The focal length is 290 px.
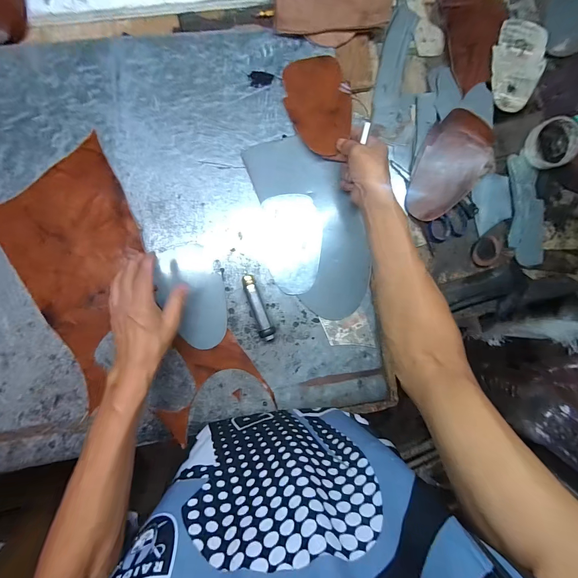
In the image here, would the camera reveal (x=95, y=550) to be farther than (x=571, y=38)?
No

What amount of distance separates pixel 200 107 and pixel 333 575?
0.575 metres

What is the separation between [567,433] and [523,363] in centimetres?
36.5

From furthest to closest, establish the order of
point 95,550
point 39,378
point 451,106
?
point 451,106 > point 39,378 > point 95,550

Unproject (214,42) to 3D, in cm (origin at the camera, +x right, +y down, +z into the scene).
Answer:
(-11.8, -39.0, 46.5)

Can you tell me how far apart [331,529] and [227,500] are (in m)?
0.113

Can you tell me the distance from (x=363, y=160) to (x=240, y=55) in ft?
0.914

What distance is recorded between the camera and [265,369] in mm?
481

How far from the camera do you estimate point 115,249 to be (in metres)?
0.456

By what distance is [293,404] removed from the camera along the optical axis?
478mm

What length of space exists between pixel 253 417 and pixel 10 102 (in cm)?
59.3

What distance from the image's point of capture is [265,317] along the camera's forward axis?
0.463 metres

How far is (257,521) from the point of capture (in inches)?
9.86

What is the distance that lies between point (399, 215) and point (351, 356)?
235mm

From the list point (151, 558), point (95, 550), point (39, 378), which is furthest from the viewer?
point (39, 378)

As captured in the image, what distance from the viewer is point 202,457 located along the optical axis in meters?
0.355

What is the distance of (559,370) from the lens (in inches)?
54.88

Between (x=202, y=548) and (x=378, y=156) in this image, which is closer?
(x=202, y=548)

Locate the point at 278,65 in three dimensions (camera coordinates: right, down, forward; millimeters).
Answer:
(-17, -363, 478)

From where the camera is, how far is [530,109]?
563 millimetres

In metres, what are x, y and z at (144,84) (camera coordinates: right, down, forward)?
(-0.223, -0.317, 0.455)

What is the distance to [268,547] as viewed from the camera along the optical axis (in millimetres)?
223

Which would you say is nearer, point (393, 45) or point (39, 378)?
point (39, 378)
